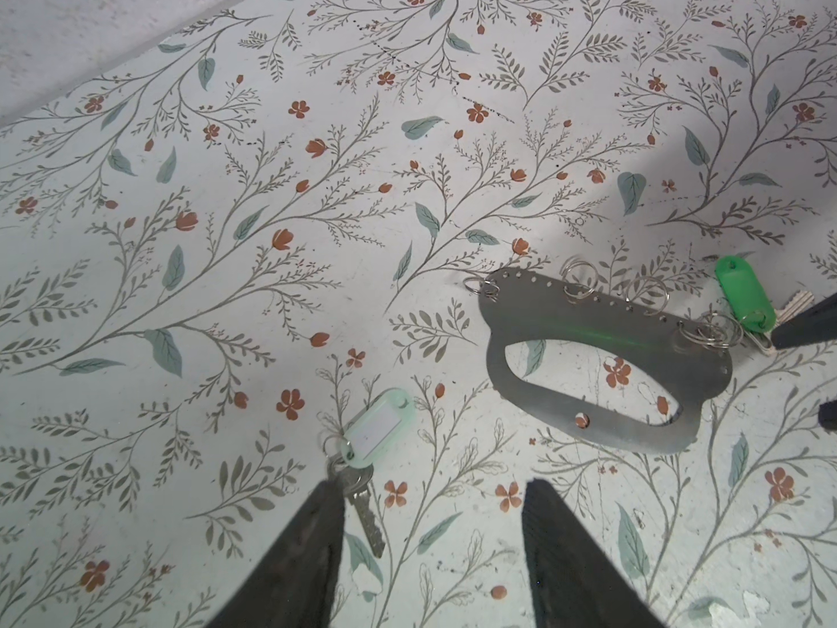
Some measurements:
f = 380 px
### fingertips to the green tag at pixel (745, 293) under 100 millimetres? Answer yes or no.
no

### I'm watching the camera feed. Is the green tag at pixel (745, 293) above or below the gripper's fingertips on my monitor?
above

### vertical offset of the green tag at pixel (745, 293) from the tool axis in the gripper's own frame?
down: 23 millimetres

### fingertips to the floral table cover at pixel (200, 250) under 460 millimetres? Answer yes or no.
yes

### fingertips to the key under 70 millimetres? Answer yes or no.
no

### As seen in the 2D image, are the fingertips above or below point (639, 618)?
above

